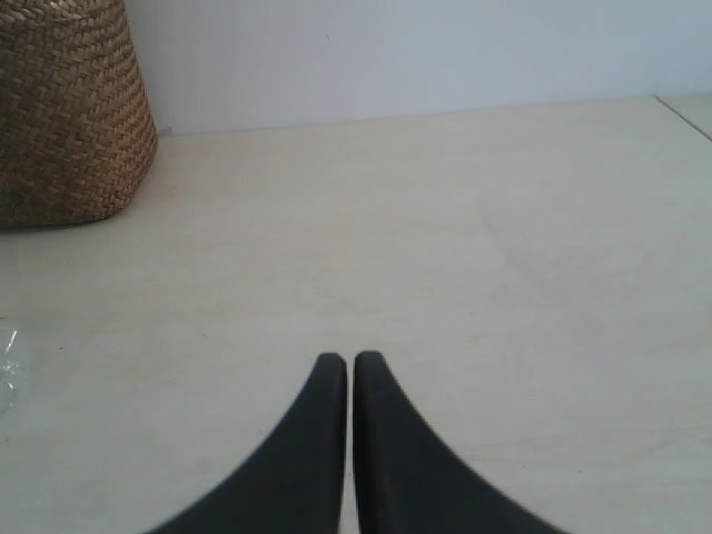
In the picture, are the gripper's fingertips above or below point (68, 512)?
above
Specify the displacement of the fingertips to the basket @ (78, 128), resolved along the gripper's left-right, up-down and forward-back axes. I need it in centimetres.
left 22.9, up 0.0 and forward 37.5
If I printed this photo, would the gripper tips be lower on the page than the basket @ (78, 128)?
yes
